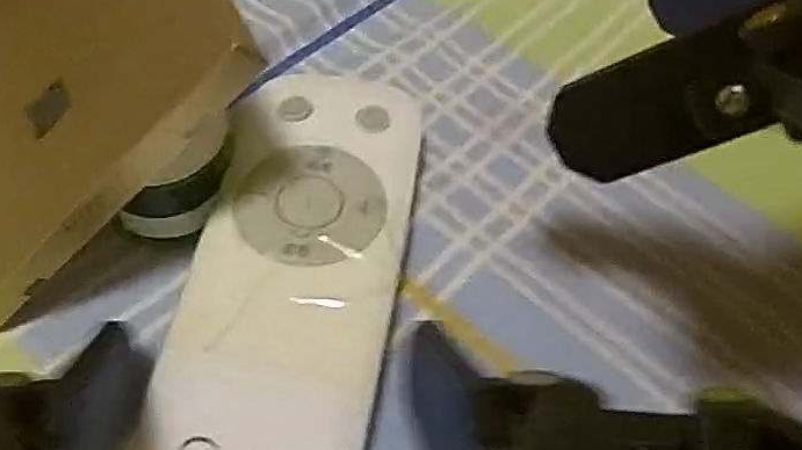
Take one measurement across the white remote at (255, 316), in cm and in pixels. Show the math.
Real size: about 3.9 cm
Edges: (182, 300), (385, 345)
Size in pixels = sqrt((385 - 182)^2 + (345 - 300)^2) = 208 px
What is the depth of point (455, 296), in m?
0.175
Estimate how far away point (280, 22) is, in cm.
23.4
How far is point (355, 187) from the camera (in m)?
0.183
